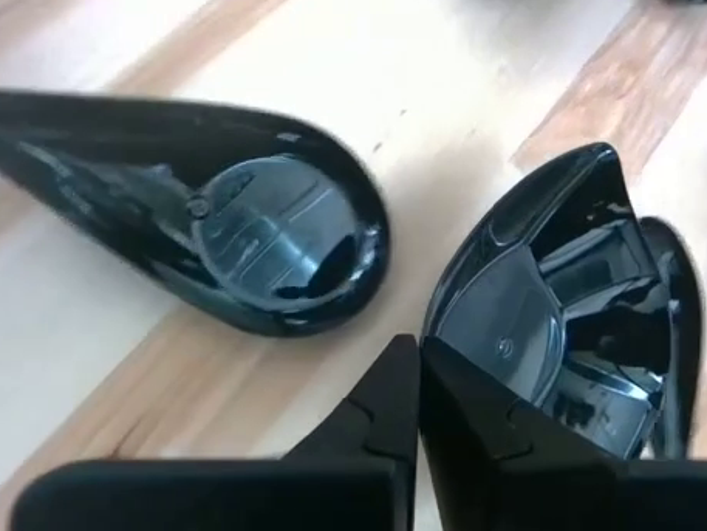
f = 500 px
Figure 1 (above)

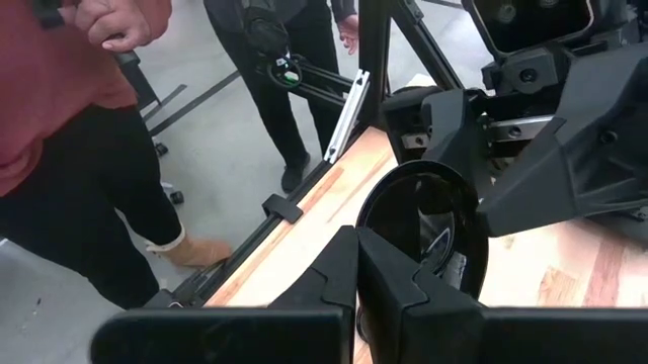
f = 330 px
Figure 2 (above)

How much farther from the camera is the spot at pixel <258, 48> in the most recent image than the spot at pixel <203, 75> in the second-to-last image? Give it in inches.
19.4 in
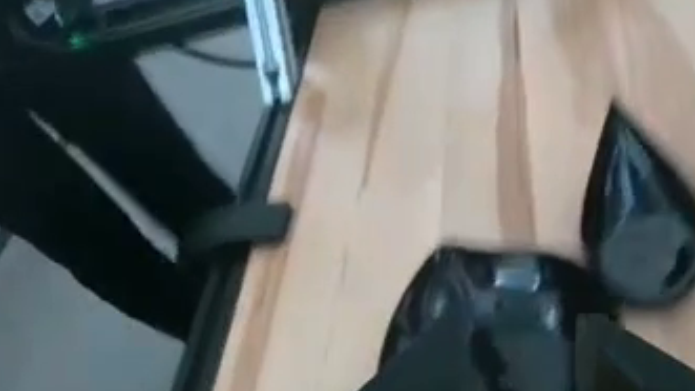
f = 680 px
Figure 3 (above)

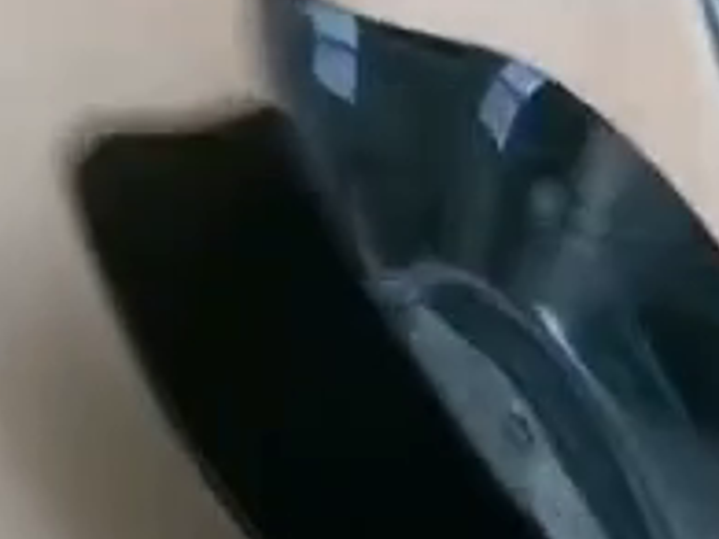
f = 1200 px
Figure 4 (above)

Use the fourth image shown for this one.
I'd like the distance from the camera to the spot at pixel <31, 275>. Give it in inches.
5.8 in
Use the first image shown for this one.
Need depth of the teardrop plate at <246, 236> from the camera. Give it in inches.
4.5 in
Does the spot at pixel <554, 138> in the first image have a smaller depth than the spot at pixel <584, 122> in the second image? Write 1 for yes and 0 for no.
0
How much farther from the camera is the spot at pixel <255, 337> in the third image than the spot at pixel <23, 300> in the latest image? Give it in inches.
6.5 in
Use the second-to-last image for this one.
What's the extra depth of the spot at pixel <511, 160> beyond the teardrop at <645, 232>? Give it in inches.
2.9 in
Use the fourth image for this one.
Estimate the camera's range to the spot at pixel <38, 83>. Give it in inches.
6.4 in
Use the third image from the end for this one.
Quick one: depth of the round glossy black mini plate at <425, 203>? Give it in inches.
4.9 in
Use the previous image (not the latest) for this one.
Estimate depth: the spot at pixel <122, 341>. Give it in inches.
55.0 in
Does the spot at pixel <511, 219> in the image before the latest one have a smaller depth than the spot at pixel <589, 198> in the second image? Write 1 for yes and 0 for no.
0
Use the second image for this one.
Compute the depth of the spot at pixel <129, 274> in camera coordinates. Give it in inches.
34.2 in
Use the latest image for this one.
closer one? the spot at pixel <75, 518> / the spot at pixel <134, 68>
the spot at pixel <75, 518>
